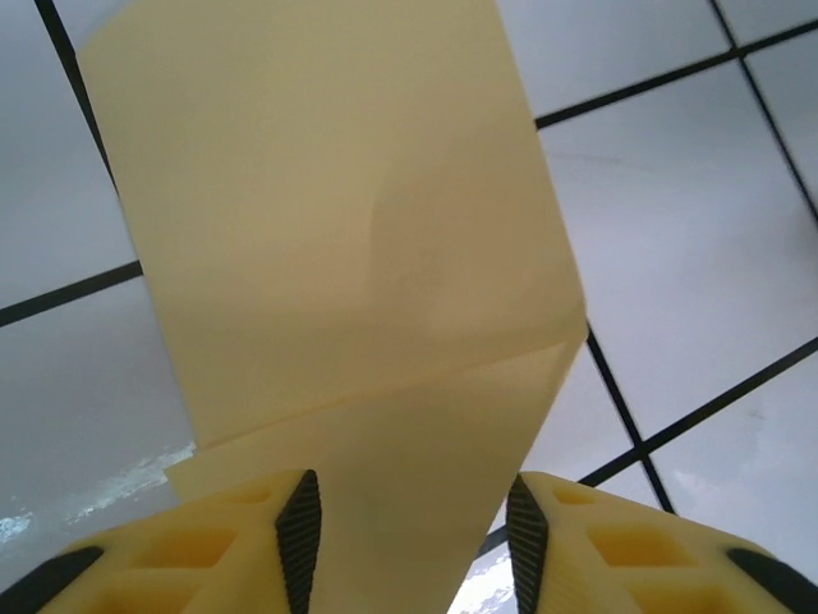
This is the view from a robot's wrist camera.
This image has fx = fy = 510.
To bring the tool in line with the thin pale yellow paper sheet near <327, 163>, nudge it left.
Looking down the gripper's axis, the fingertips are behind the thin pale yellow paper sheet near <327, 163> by 7.1 centimetres.
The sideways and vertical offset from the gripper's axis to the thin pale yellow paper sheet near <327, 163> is 2.3 centimetres left and 4.7 centimetres up.
